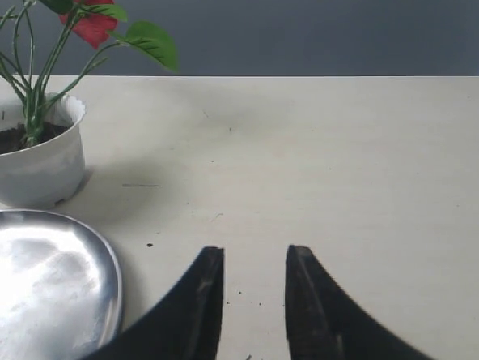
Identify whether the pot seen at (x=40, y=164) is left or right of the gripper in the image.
left
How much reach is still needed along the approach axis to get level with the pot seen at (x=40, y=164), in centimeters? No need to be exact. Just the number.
25
